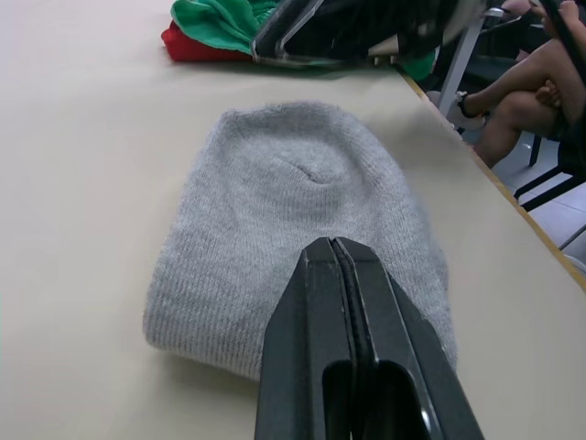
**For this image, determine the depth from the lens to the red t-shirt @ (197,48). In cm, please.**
29.7 centimetres

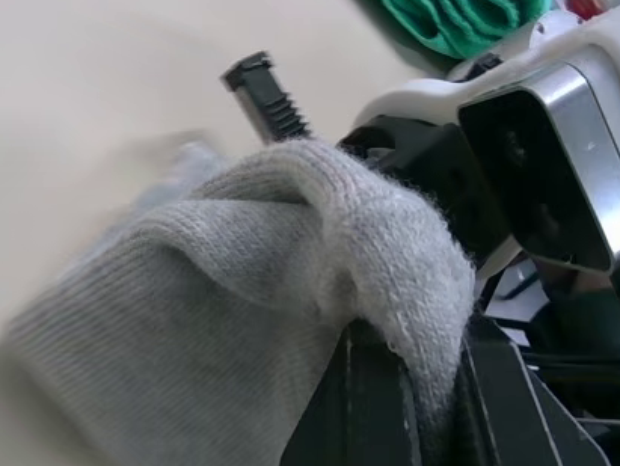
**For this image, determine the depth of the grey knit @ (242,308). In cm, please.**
10.0 centimetres

